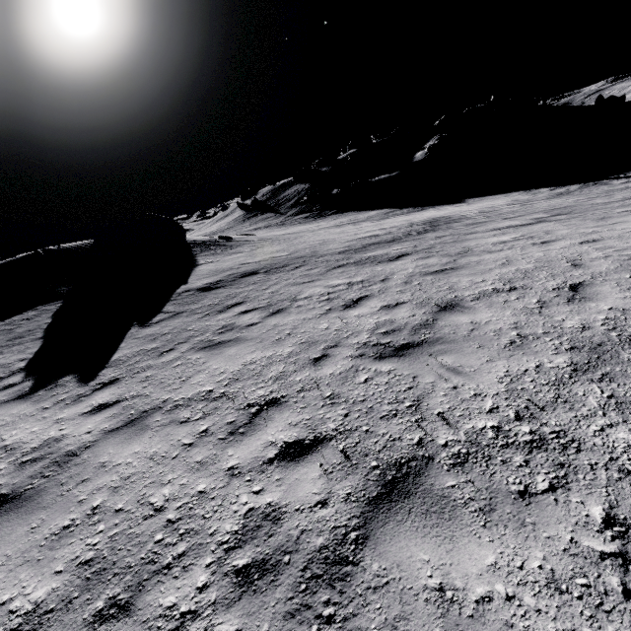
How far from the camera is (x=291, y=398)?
14.8 ft

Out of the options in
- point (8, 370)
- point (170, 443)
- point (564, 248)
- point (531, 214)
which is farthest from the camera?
point (531, 214)

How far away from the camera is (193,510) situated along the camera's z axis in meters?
3.12

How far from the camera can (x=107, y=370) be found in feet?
23.7

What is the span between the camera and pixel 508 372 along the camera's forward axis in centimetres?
396

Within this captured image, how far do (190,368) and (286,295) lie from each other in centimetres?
395

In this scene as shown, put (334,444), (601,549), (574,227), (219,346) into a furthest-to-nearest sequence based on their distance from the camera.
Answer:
1. (574,227)
2. (219,346)
3. (334,444)
4. (601,549)

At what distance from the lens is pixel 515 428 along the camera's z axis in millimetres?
3145

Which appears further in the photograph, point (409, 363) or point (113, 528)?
point (409, 363)

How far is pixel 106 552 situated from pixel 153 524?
0.41 meters

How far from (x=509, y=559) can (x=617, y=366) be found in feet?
9.23

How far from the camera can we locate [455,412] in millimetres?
3527

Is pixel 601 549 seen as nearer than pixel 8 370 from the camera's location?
Yes

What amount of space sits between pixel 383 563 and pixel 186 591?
1.53 meters

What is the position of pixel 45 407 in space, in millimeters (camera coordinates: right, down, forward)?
(-5248, 1794, 6141)

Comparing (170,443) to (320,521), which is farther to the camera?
(170,443)

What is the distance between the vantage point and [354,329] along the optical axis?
6156 mm

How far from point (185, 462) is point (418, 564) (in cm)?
274

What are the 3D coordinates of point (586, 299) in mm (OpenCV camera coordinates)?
(4473, -269, 5215)

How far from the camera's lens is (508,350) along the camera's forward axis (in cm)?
438

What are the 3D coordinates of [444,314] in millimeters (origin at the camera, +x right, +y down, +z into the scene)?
(2412, -28, 5914)

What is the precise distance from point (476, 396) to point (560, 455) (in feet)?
3.27

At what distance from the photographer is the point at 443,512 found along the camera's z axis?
254 cm
